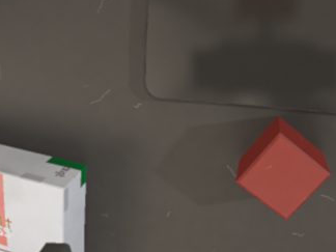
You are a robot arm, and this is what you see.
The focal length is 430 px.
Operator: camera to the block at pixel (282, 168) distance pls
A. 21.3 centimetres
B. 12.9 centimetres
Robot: A. 21.3 centimetres
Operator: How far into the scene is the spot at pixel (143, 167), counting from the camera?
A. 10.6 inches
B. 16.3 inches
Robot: A. 10.6 inches
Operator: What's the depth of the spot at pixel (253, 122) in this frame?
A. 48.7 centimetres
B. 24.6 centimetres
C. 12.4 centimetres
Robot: B. 24.6 centimetres
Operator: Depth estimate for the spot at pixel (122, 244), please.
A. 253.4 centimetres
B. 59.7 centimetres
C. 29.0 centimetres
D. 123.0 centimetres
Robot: C. 29.0 centimetres
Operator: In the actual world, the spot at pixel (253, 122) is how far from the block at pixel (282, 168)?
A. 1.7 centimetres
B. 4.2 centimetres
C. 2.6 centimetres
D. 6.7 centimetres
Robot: B. 4.2 centimetres
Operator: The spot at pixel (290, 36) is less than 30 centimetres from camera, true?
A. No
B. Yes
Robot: B. Yes
